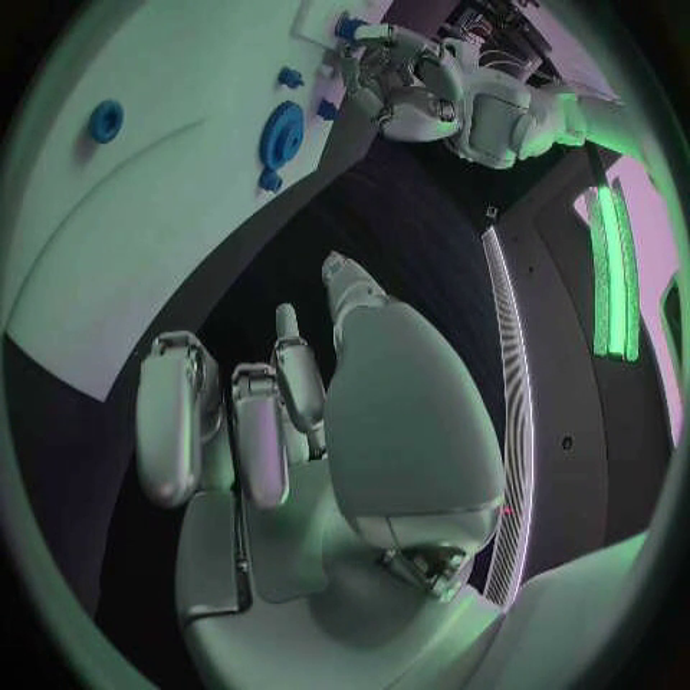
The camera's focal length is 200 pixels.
**Question:** How far apart, point to point, are the surface at [486, 212] and the surface at [187, 212], in m? Use a full sentence.
**Answer:** The distance separating the surface at [486, 212] and the surface at [187, 212] is roughly 2.67 m.

**Question:** How far apart, point to point, are the surface at [201, 311] and the surface at [488, 212], in m? Use a full sentence.
**Answer:** The distance separating the surface at [201, 311] and the surface at [488, 212] is roughly 2.67 m.

**Question:** How far apart, point to point, are the surface at [210, 282] and the surface at [328, 132], in m? Use a full sentence.
**Answer:** The distance separating the surface at [210, 282] and the surface at [328, 132] is roughly 0.26 m.

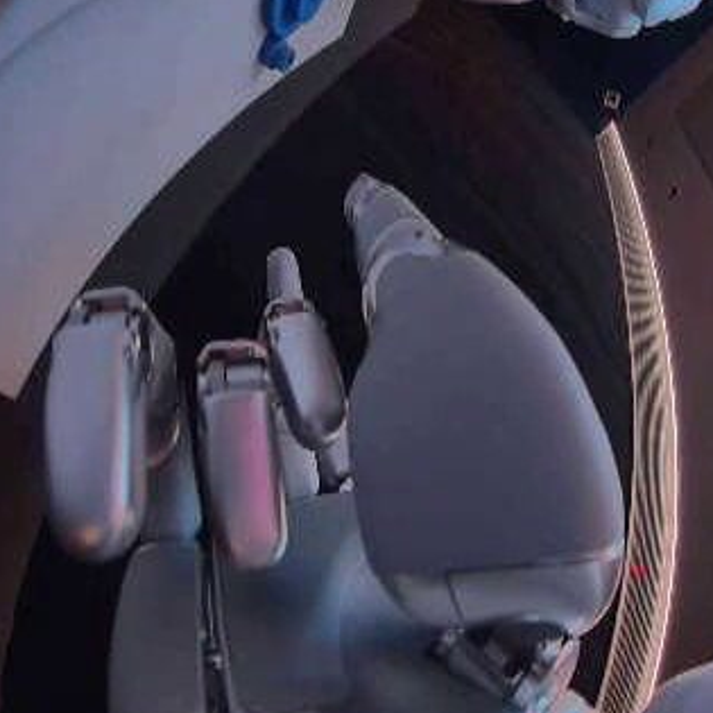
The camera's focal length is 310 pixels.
**Question:** How far apart, point to point, are the surface at [571, 130] and the surface at [286, 109], in m? Use a full sentence.
**Answer:** The distance separating the surface at [571, 130] and the surface at [286, 109] is roughly 2.03 m.

**Question:** How far apart, point to point, are the surface at [184, 16] and the surface at [121, 132], in m? Use a full sentence.
**Answer:** The distance separating the surface at [184, 16] and the surface at [121, 132] is roughly 0.05 m.

**Question:** How far apart, point to point, are the surface at [150, 125] and the surface at [139, 75], in m? Use a full sentence.
**Answer:** The distance separating the surface at [150, 125] and the surface at [139, 75] is roughly 0.03 m.

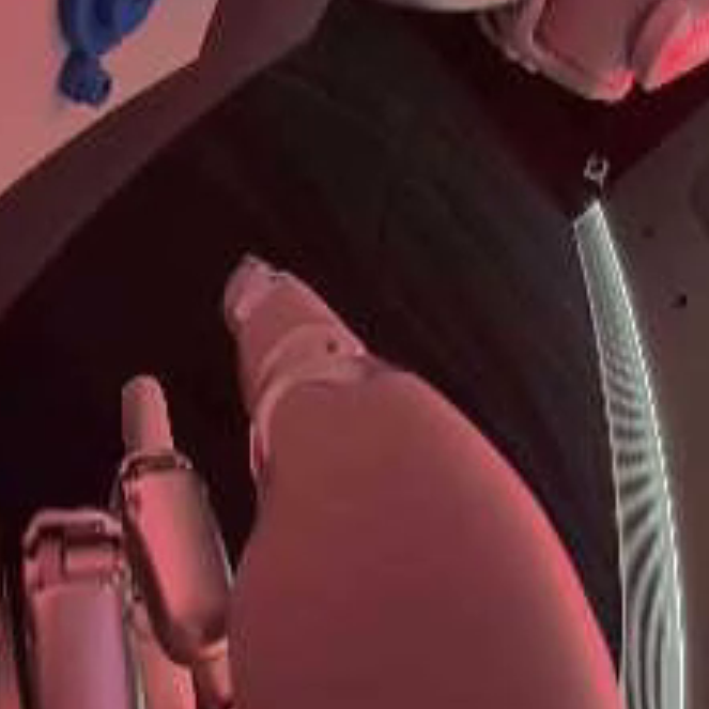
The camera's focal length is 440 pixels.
**Question:** How far apart, point to point, are the surface at [213, 14] and the surface at [104, 162], in m? Use a full sentence.
**Answer:** The distance separating the surface at [213, 14] and the surface at [104, 162] is roughly 0.13 m.

**Question:** How far apart, point to point, are the surface at [261, 17] and the surface at [24, 129], in m? Use a full sentence.
**Answer:** The distance separating the surface at [261, 17] and the surface at [24, 129] is roughly 0.33 m.

**Question:** How far apart, point to point, are the surface at [155, 40] and the surface at [142, 88], in m? Use a full sentence.
**Answer:** The distance separating the surface at [155, 40] and the surface at [142, 88] is roughly 0.03 m.

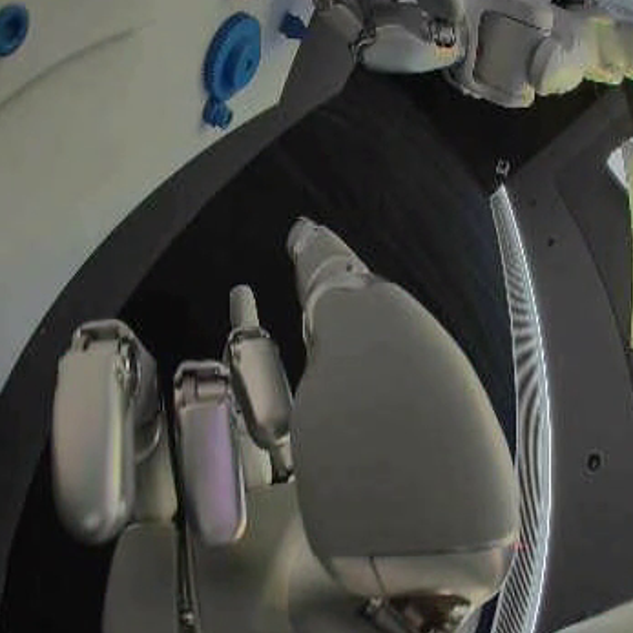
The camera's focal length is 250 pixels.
**Question:** How far apart, point to point, are the surface at [316, 66] and the surface at [112, 185], in m? Use a full sentence.
**Answer:** The distance separating the surface at [316, 66] and the surface at [112, 185] is roughly 0.38 m.

**Question:** How far apart, point to point, are the surface at [176, 90] and the surface at [115, 296], in m? Use a full sentence.
**Answer:** The distance separating the surface at [176, 90] and the surface at [115, 296] is roughly 0.16 m.

**Question:** How far apart, point to point, are the surface at [114, 199] and the surface at [453, 121], in m? Use a full sentence.
**Answer:** The distance separating the surface at [114, 199] and the surface at [453, 121] is roughly 2.64 m.

